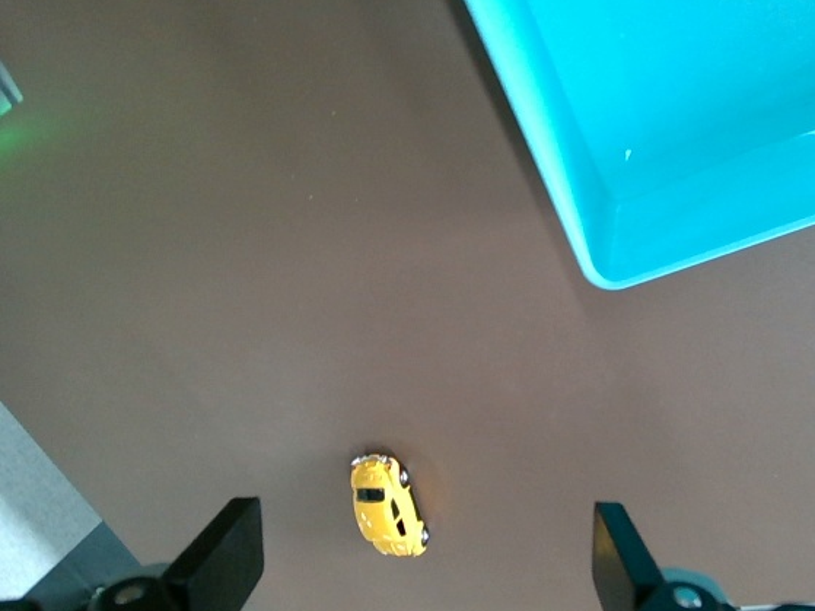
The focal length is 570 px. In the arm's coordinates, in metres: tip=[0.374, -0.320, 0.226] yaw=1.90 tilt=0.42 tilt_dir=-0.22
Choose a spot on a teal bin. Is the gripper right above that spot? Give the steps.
Teal bin: at (710, 108)
Spot straight below the gripper: (530, 243)
Error right in the image: about 0.096 m
Error up in the image: about 0.085 m
Image right, in the arm's axes = (cos(yaw), sin(yaw)) = (cos(1.90), sin(1.90)) = (-0.323, 0.946)
Image up, in the arm's axes = (-sin(yaw), cos(yaw)) = (-0.946, -0.323)
Move = error right * image right + error up * image up = 0.096 * (-0.323, 0.946) + 0.085 * (-0.946, -0.323) = (-0.111, 0.063) m
Goal = tip + move = (0.374, -0.320) + (-0.111, 0.063) = (0.263, -0.257) m
Distance to move = sqrt((-0.111)^2 + 0.063^2) = 0.128 m
Lined up (within 0.02 m)? 0.128 >= 0.02, so no
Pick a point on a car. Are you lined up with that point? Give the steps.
Car: at (390, 521)
Spot straight below the gripper: (530, 243)
Error right in the image: about -0.102 m
Error up in the image: about -0.239 m
Image right, in the arm's axes = (cos(yaw), sin(yaw)) = (cos(1.90), sin(1.90)) = (-0.323, 0.946)
Image up, in the arm's axes = (-sin(yaw), cos(yaw)) = (-0.946, -0.323)
Move = error right * image right + error up * image up = -0.102 * (-0.323, 0.946) + (-0.239) * (-0.946, -0.323) = (0.259, -0.019) m
Goal = tip + move = (0.374, -0.320) + (0.259, -0.019) = (0.633, -0.339) m
Distance to move = sqrt(0.259^2 + (-0.019)^2) = 0.260 m
Lined up (within 0.02 m)? 0.260 >= 0.02, so no
